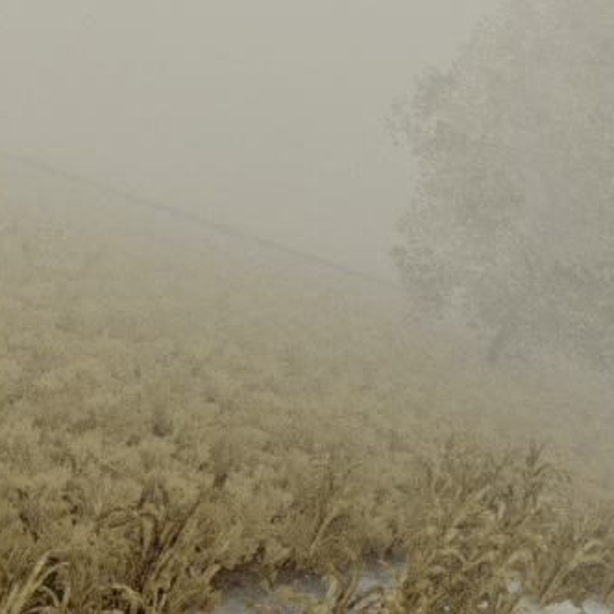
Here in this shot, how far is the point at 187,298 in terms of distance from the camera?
1791 centimetres

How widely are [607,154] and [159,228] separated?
64.5 feet

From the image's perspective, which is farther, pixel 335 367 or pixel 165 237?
pixel 165 237

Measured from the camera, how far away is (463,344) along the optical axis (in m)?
27.6

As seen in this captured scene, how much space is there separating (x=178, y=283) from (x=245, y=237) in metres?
19.3

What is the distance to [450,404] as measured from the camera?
16.8 meters

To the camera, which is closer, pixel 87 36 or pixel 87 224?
pixel 87 224

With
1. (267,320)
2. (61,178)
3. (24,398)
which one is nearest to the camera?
(24,398)

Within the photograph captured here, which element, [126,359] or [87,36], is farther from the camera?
[87,36]

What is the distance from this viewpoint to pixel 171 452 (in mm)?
8600

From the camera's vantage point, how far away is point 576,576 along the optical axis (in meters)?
9.21

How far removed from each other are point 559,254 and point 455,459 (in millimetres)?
18433

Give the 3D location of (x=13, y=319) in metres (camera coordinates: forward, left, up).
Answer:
(10.58, 5.24, -0.19)

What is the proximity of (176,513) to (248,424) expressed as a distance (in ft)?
11.5

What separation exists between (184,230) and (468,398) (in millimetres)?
19057

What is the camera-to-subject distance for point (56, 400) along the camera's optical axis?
839 cm

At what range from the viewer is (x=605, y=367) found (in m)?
23.8

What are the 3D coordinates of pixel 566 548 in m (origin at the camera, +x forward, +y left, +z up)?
(8.84, -3.75, -3.45)

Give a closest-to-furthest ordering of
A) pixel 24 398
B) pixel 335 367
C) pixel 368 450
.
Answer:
pixel 24 398, pixel 368 450, pixel 335 367

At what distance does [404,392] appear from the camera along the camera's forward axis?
15.8m
